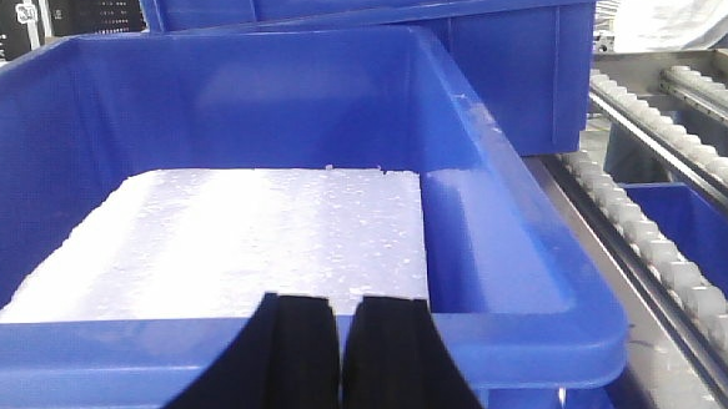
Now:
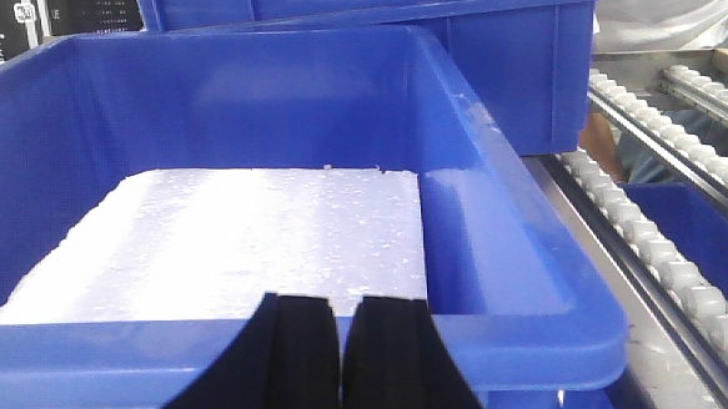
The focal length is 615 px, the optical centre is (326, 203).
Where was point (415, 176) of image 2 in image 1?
[416, 176]
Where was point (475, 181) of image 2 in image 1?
[476, 181]
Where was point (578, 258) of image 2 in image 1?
[579, 257]
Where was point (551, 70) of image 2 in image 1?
[552, 70]
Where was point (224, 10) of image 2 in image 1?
[226, 11]
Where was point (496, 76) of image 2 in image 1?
[497, 77]
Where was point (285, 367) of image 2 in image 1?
on the gripper
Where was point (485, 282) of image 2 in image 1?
[486, 281]
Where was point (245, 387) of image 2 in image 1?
on the gripper
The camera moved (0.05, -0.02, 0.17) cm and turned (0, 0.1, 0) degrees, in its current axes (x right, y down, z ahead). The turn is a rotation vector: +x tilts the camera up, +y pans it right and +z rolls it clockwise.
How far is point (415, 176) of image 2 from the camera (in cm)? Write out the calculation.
Same point in image 1: (416, 176)
Lens distortion: small
Corrected for the turn = (416, 176) rotated by (0, -0.1, 0) degrees = (415, 176)
Disparity in x = 415 - 415 = 0 px, too small to triangulate
Estimated depth ~ 48.4 cm
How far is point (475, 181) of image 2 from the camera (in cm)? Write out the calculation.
Same point in image 1: (476, 181)
Lens distortion: small
Corrected for the turn = (476, 181) rotated by (0, -0.1, 0) degrees = (475, 181)
Disparity in x = 475 - 475 = 0 px, too small to triangulate
Estimated depth ~ 28.6 cm
